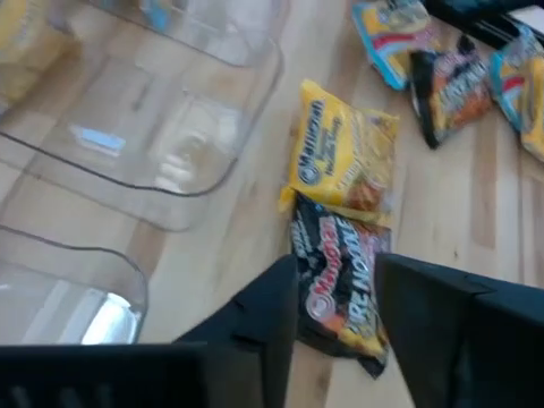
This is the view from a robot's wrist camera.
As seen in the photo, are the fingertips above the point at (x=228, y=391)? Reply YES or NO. YES.
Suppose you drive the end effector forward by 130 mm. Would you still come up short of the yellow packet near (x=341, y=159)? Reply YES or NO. YES
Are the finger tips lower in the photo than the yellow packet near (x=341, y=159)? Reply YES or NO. YES.
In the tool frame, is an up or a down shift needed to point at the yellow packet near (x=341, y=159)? Down.
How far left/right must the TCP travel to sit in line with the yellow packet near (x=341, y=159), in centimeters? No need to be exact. 3 cm to the right.
